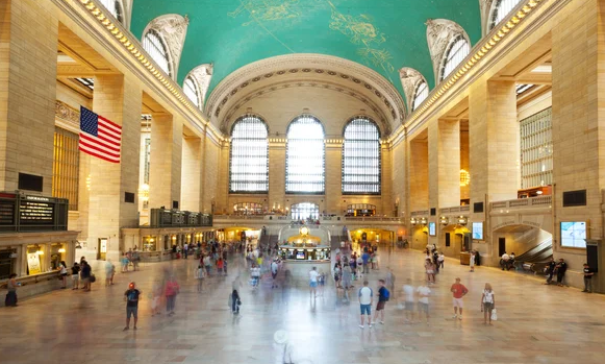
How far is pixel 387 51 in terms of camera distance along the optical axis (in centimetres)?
3594

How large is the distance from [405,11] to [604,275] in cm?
2085

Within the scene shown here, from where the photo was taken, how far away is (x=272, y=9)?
31.6 m

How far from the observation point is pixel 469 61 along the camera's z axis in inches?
1003

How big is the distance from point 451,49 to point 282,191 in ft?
83.3

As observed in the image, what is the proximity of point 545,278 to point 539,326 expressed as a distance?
989 cm

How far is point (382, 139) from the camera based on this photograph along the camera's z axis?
165ft

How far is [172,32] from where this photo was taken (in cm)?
2929

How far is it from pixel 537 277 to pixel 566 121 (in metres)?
6.65

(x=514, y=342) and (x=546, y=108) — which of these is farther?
(x=546, y=108)

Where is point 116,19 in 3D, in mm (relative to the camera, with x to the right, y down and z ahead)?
(-9006, -7851, 21563)

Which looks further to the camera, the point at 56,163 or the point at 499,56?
the point at 56,163

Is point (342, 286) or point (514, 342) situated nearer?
point (514, 342)

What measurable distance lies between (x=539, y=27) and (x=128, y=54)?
20.0 m

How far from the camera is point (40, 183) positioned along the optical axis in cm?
1577

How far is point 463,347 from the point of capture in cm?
810

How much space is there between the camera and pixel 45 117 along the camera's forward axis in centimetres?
1623

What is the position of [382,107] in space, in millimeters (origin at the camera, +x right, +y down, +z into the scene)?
(8705, -8025, 48214)

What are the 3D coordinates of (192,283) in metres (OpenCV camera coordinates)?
(-4.05, 3.71, 16.41)

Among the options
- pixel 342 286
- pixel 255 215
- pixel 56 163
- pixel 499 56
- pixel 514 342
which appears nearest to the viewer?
pixel 514 342

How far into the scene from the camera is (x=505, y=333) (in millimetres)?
9203

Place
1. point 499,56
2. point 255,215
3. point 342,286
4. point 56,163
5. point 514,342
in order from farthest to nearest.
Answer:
point 255,215, point 56,163, point 499,56, point 342,286, point 514,342

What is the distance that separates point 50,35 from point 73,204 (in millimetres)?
19269
